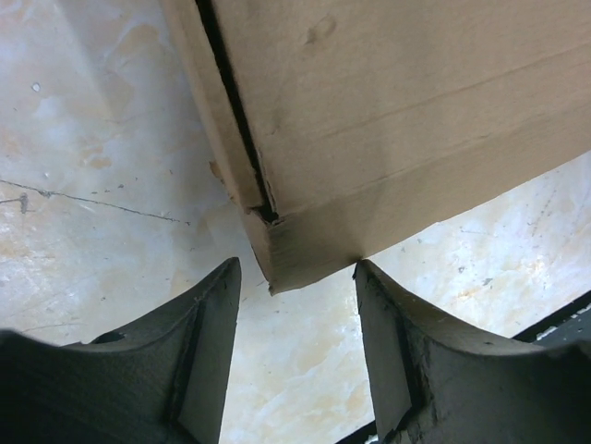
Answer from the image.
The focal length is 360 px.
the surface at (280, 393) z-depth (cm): 20
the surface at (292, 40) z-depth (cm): 8
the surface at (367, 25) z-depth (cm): 8
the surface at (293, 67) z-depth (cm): 8
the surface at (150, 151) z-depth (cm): 13
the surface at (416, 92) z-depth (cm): 10
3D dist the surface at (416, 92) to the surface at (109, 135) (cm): 10
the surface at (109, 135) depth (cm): 13
